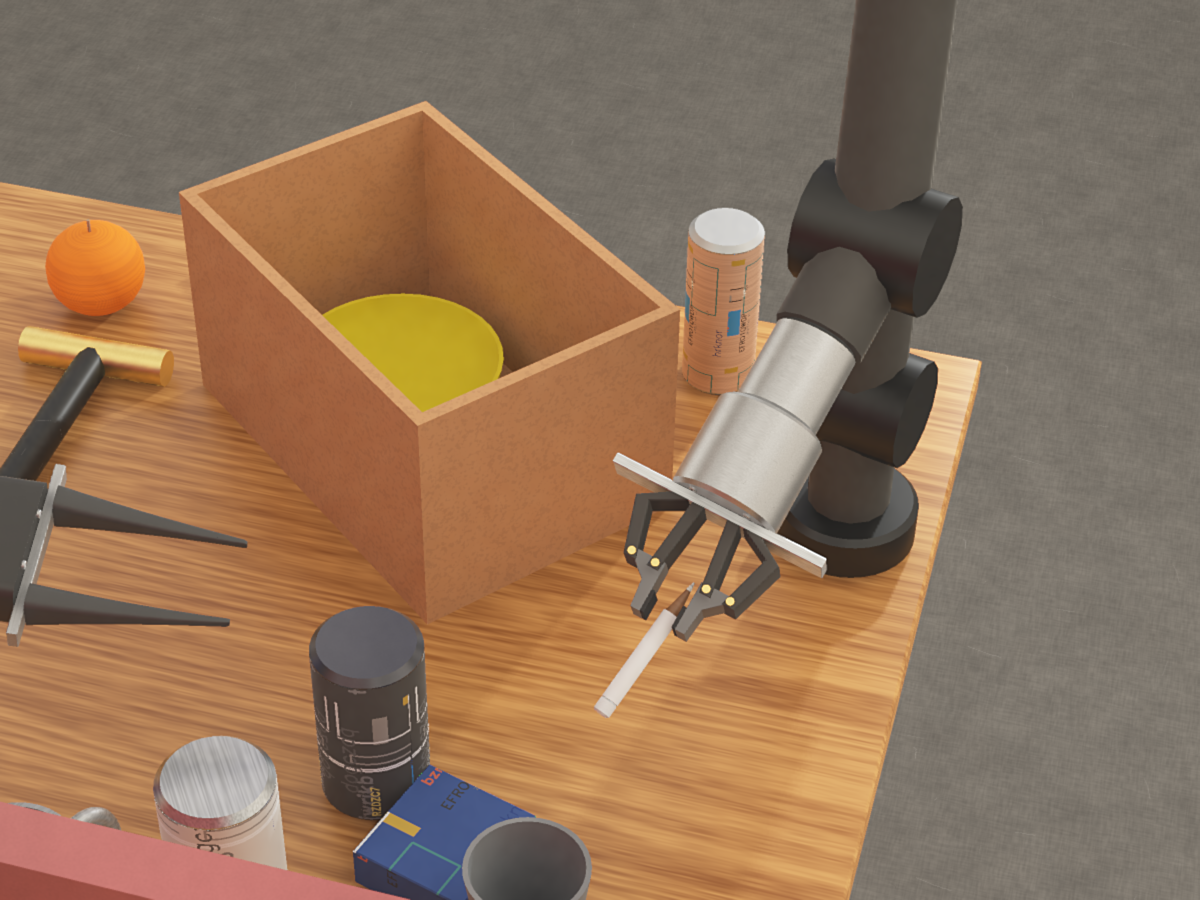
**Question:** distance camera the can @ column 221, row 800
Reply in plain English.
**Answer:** Relative to the camera, the can @ column 221, row 800 sits at a depth of 4 feet.

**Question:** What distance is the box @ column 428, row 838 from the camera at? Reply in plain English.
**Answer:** Measured from the camera, the box @ column 428, row 838 is 4 feet away.

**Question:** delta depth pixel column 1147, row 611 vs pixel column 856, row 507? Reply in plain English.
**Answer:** With pixel column 856, row 507 set to zero depth, pixel column 1147, row 611 sits at 4 feet.

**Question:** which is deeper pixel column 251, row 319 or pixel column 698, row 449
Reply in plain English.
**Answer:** Given pixel column 251, row 319 and pixel column 698, row 449, the farther one from the lens is pixel column 251, row 319.

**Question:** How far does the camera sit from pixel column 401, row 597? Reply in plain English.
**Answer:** The z-distance from the camera to pixel column 401, row 597 is 5 feet.

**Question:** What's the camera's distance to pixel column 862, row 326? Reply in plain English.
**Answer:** The z-distance from the camera to pixel column 862, row 326 is 4 feet.

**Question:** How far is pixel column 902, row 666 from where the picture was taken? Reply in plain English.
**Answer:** From where the picture was taken, pixel column 902, row 666 is about 5 feet away.

